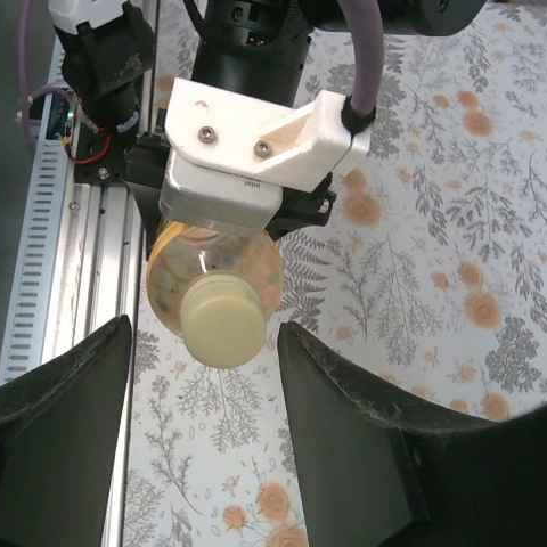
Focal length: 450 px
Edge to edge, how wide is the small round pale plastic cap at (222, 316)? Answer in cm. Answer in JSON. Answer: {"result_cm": 2.9}
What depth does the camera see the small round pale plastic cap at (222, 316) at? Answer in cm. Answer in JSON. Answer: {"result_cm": 15.4}
